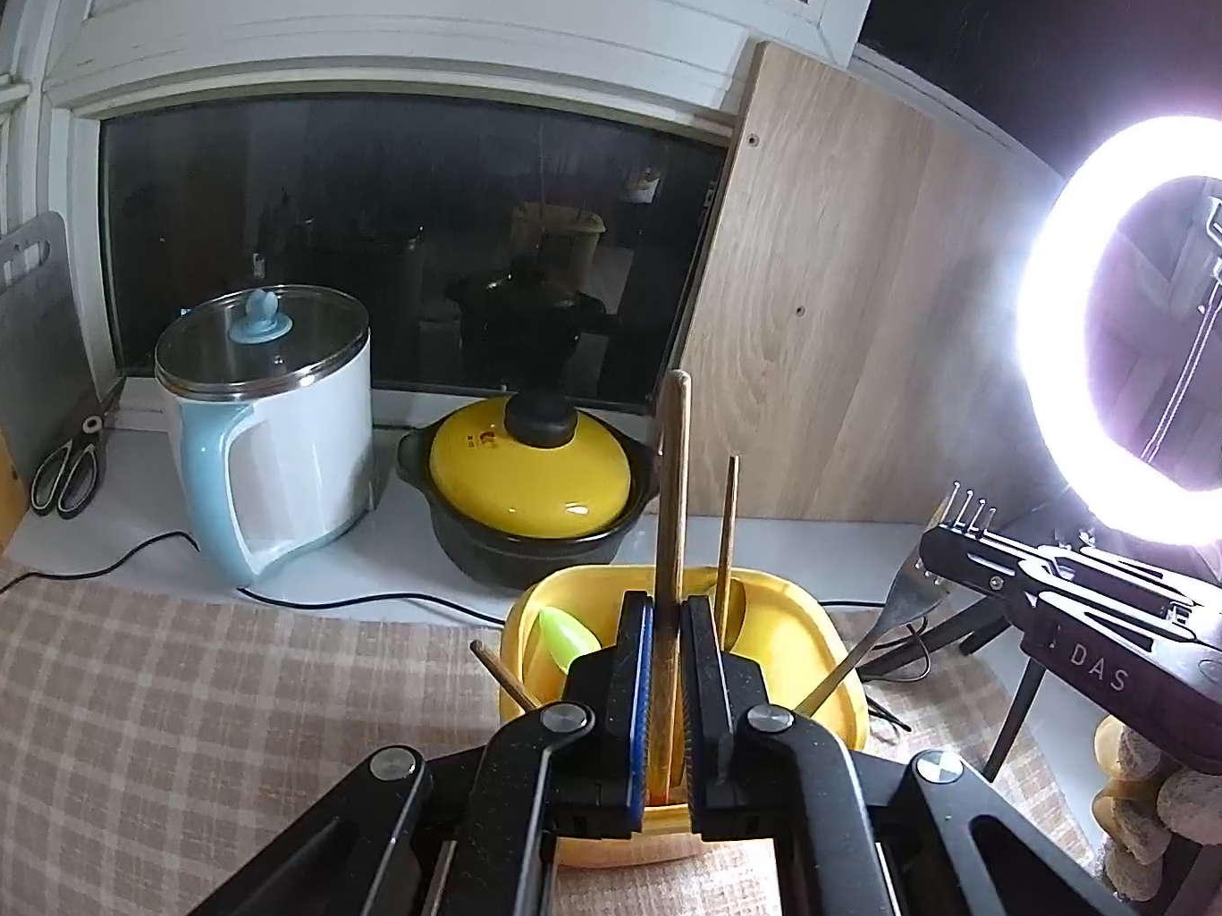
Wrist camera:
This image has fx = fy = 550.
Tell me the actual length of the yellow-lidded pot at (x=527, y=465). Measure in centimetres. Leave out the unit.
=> 14.0
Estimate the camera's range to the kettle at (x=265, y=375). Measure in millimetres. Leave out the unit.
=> 259
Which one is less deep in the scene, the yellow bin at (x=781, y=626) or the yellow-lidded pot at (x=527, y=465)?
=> yellow bin
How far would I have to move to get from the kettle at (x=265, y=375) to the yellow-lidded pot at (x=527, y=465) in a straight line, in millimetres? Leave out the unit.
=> 178
